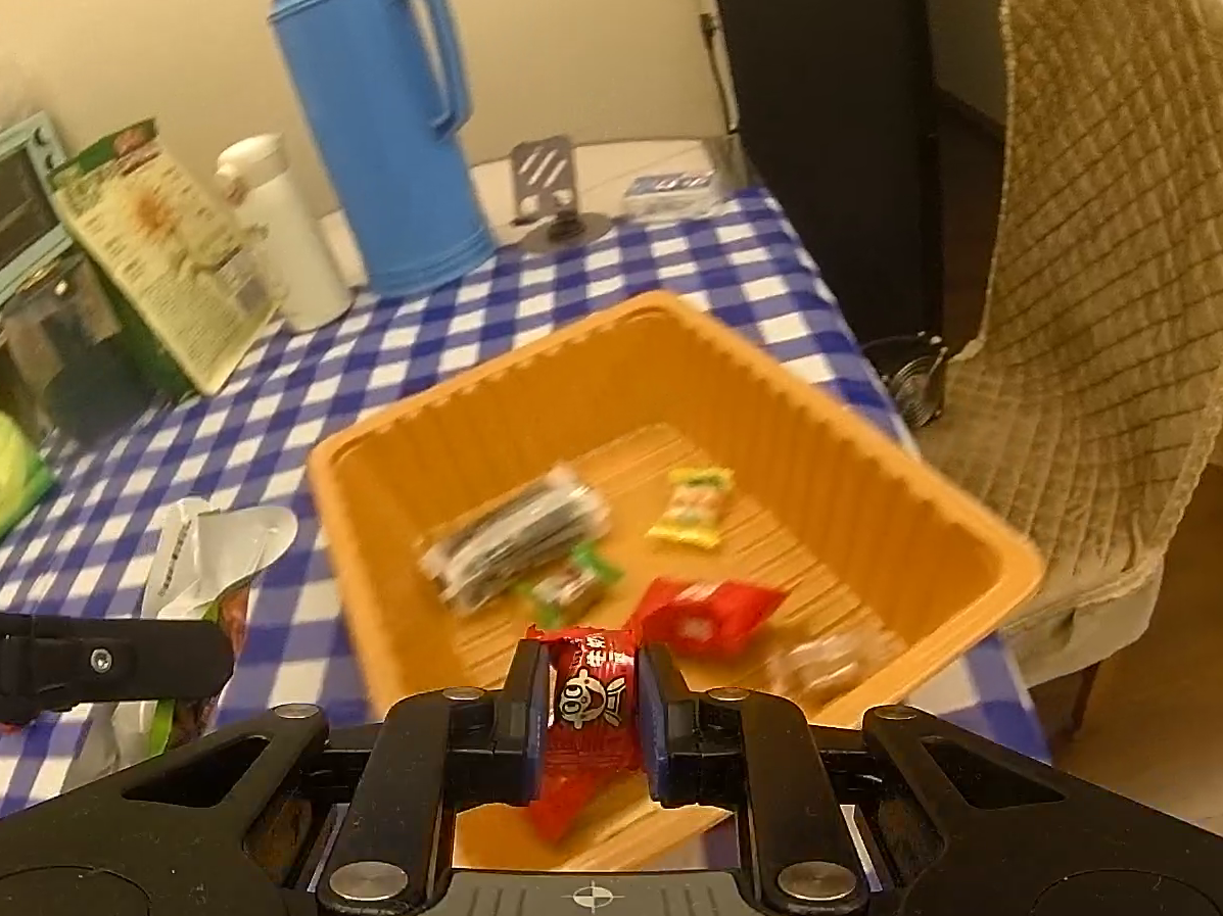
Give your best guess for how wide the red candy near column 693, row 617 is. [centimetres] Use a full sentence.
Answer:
From the image, the width of the red candy near column 693, row 617 is estimated at 2.9 cm.
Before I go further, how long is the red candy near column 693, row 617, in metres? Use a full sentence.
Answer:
End to end, the red candy near column 693, row 617 spans about 0.053 m.
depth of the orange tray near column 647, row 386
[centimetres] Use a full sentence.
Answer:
The range from the camera to the orange tray near column 647, row 386 is 42.7 cm.
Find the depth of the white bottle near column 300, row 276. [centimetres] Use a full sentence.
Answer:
From the lens, the white bottle near column 300, row 276 is about 64.0 cm away.
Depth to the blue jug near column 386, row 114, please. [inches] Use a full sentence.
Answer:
From the viewpoint of this photo, the blue jug near column 386, row 114 is 22.9 in away.
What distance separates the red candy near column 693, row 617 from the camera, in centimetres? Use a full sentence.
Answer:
The range from the camera to the red candy near column 693, row 617 is 29.4 cm.
